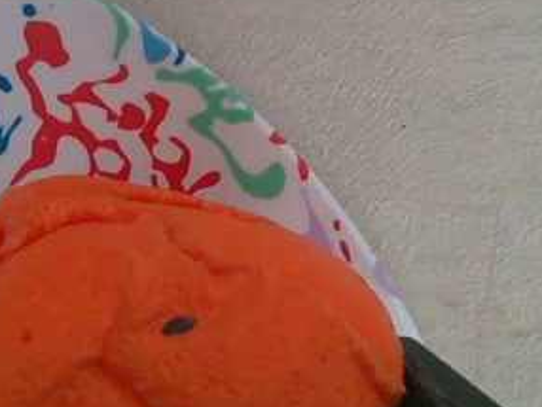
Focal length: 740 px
Is it the case that the orange fruit at column 163, row 381 lies farther from the camera than the spot at pixel column 372, row 116?
Options: No | Yes

No

Distance of the spot at pixel column 35, row 230 from the lens?
Options: 0.082 m | 0.053 m

0.082 m

The spot at pixel column 289, row 349 and the spot at pixel column 302, row 231: which of them is farther from the lens?
Options: the spot at pixel column 289, row 349 | the spot at pixel column 302, row 231

the spot at pixel column 302, row 231

Check if the spot at pixel column 535, row 349 is closer to camera than the spot at pixel column 59, row 267.
Options: Yes | No

No

Report the depth value at the spot at pixel column 304, row 17.
Options: 0.284 m | 0.136 m

0.136 m

need distance the spot at pixel column 535, row 349 to the orange fruit at column 163, row 381
Options: 0.103 m | 0.163 m

0.103 m

